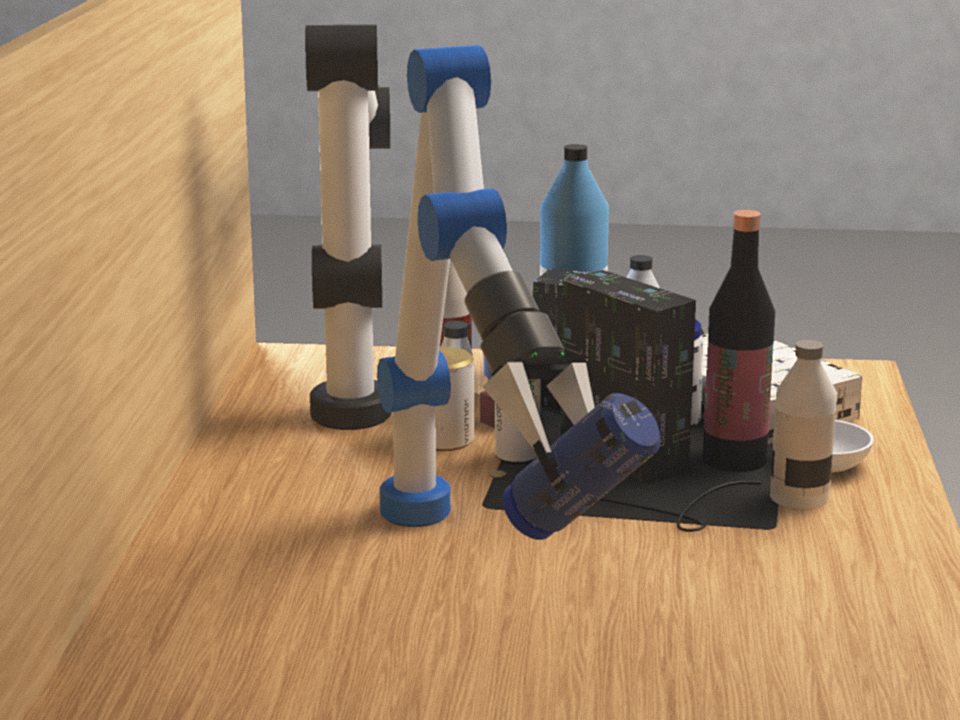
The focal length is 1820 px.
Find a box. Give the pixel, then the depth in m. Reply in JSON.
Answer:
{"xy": [635, 356], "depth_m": 2.056}

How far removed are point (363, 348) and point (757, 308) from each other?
49.2cm

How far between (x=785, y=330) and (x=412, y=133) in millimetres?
1523

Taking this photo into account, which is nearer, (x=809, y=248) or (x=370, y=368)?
(x=370, y=368)

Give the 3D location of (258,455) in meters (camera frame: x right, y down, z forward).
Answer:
(-0.264, 0.114, 2.171)

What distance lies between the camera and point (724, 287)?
81.64 inches

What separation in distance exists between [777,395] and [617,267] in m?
3.292

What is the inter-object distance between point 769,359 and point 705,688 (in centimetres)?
54.3

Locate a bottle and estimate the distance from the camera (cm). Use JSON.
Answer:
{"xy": [739, 358], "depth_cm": 207.3}

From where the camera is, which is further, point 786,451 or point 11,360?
point 786,451

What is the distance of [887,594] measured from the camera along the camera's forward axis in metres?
1.830

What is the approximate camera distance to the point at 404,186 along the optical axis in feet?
18.899

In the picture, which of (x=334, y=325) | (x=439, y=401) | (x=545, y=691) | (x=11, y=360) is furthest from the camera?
(x=334, y=325)

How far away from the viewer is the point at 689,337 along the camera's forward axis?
206.2cm

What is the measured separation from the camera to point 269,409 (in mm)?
2313

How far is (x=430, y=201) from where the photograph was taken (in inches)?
63.69

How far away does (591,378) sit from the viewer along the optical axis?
6.967ft

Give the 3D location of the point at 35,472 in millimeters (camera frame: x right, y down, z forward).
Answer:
(-396, 100, 1622)

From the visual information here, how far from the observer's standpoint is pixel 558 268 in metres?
2.337
